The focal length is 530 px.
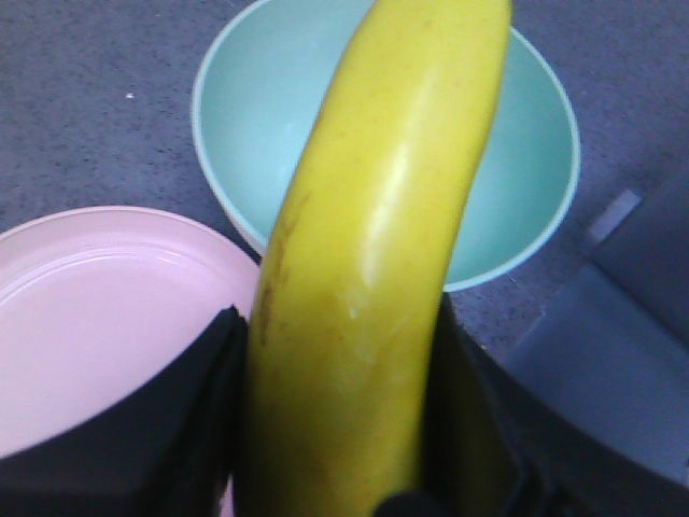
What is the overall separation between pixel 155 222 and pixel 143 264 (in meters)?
0.025

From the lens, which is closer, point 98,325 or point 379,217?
point 379,217

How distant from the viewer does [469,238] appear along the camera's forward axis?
305 millimetres

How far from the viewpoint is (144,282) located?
11.81 inches

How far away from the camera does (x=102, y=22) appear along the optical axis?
389 mm

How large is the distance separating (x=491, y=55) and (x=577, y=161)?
0.558ft

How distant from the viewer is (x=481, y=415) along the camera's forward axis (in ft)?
0.280

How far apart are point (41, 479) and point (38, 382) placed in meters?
0.251

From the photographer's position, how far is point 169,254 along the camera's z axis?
304mm

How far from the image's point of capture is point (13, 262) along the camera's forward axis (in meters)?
0.288

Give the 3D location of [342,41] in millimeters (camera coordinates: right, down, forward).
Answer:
(-2, -123, 337)

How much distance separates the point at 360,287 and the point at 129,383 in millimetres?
225

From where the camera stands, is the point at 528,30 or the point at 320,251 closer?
the point at 320,251

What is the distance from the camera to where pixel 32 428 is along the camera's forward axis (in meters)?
0.264

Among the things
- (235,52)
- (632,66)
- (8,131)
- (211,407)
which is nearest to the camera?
(211,407)

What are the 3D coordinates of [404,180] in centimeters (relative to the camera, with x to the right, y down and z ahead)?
(1.1, -1.1, 10.3)

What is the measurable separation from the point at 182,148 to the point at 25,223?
0.339 ft

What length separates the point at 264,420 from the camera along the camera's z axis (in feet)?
0.334

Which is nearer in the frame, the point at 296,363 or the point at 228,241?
the point at 296,363

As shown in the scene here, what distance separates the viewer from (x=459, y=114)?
10.9 centimetres

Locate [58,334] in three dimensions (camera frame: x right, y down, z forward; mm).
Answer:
(-153, 53, 284)

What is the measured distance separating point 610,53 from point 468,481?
0.450 meters

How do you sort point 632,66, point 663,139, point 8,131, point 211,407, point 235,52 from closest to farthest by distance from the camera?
point 211,407 < point 235,52 < point 8,131 < point 663,139 < point 632,66
